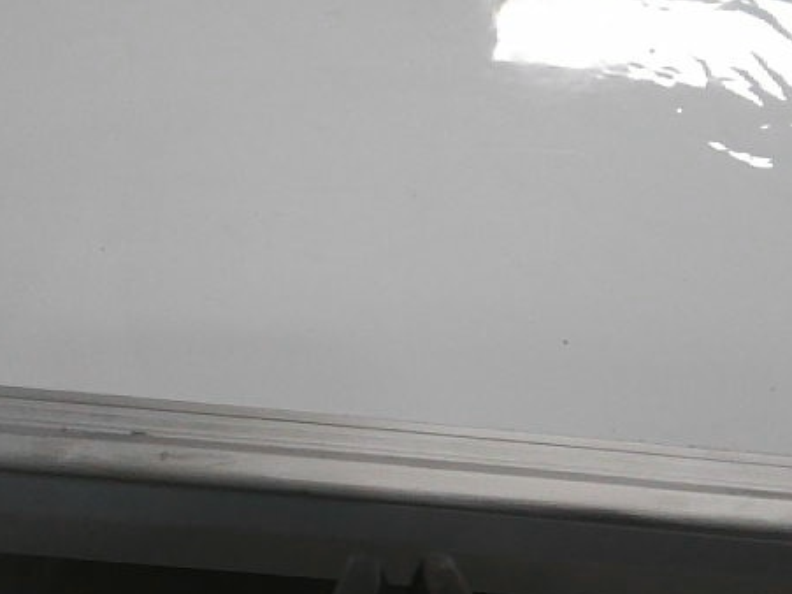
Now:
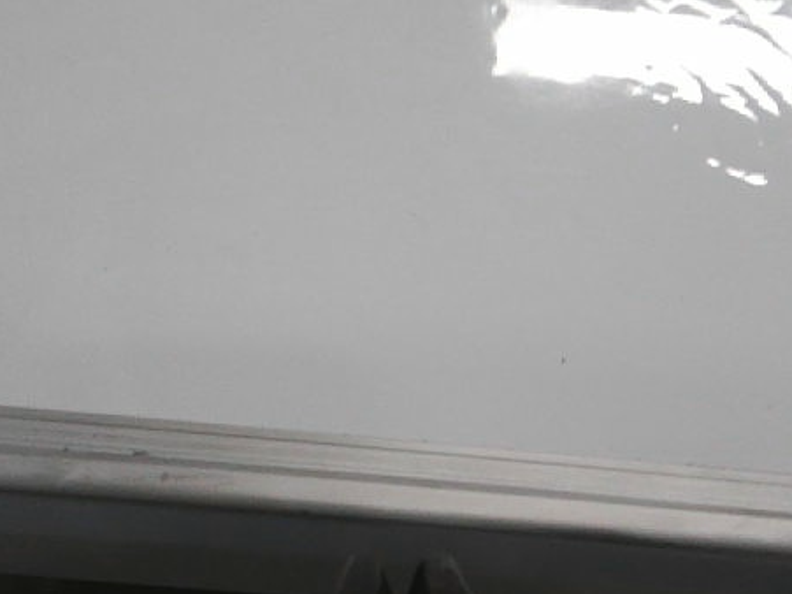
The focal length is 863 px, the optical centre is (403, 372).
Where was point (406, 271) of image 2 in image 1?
[407, 254]
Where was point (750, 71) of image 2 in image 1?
[755, 55]
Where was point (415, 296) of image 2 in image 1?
[415, 279]
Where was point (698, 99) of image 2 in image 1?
[701, 82]
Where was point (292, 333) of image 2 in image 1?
[292, 315]
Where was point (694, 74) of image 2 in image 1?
[698, 58]
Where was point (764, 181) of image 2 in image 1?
[769, 165]
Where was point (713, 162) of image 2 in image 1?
[717, 145]
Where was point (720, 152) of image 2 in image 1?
[724, 135]
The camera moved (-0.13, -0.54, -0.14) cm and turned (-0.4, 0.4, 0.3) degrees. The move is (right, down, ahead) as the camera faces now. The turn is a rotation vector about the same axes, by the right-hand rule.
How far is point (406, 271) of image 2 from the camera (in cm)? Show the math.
Match in image 1: (407, 254)
Lens distortion: small
Without the rotation = (407, 254) rotated by (0.4, -0.4, -0.3) degrees = (400, 248)
Parallax in y = 248 − 271 = -23 px
Pixels from centre = 248 − 372 = -124 px
Depth = (focal length × move down − pixels from centre × move ahead) ÷ parallax = (863 × (-0.54) − (-124) × (-0.14)) ÷ (-23) = (-466.02 − 17.36) ÷ (-23) = -483.38 ÷ (-23) = 21.0 cm
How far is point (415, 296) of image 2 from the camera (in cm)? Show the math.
Match in image 1: (415, 279)
Lens distortion: small
Without the rotation = (415, 279) rotated by (0.4, -0.4, -0.3) degrees = (408, 273)
Parallax in y = 273 − 296 = -23 px
Pixels from centre = 273 − 372 = -99 px
Depth = (focal length × move down − pixels from centre × move ahead) ÷ parallax = (863 × (-0.54) − (-99) × (-0.14)) ÷ (-23) = (-466.02 − 13.86) ÷ (-23) = -479.88 ÷ (-23) = 20.9 cm
